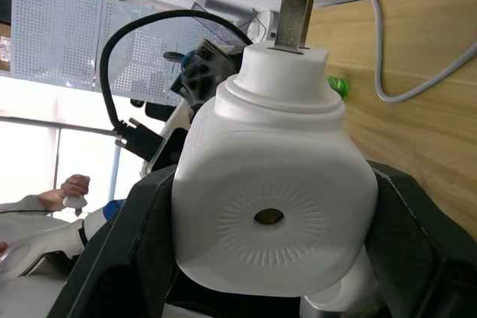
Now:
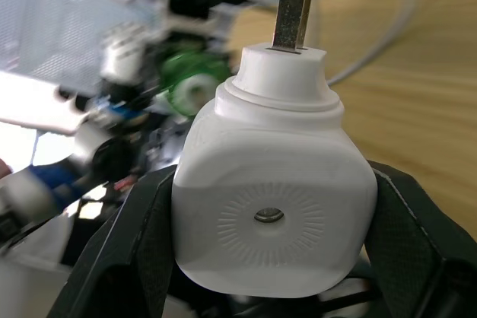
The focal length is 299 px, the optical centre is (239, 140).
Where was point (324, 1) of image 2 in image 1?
[389, 0]
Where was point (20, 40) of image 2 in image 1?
[97, 59]
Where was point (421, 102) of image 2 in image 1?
out of view
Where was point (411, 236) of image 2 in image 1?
on the gripper
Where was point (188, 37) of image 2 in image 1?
hidden
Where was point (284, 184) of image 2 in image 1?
moved
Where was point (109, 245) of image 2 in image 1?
on the gripper
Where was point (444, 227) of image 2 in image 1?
on the gripper
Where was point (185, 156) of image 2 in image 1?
on the gripper
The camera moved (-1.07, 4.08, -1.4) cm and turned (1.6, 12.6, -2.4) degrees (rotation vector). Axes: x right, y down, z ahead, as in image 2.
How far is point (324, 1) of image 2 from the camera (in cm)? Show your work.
In image 1: (389, 0)
Lens distortion: small
Corrected for the turn = (389, 0) rotated by (-1.6, -12.6, 2.4) degrees = (317, 25)
Parallax in y = 25 - 1 = 24 px
Pixels from centre = 25 - 140 = -115 px
Depth = (focal length · move down - pixels from centre · move ahead) / parallax = (299 · 4.08 - (-115) · (-1.4)) / 24 = (1219.92 - 161) / 24 = 1058.92 / 24 = 44.1 cm
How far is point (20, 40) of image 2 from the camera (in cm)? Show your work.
In image 1: (97, 59)
Lens distortion: small
Corrected for the turn = (97, 59) rotated by (-1.6, -12.6, 2.4) degrees = (11, 49)
Parallax in x = 11 - 20 = -9 px, too small to triangulate
Depth by eye ≈ 106.6 cm
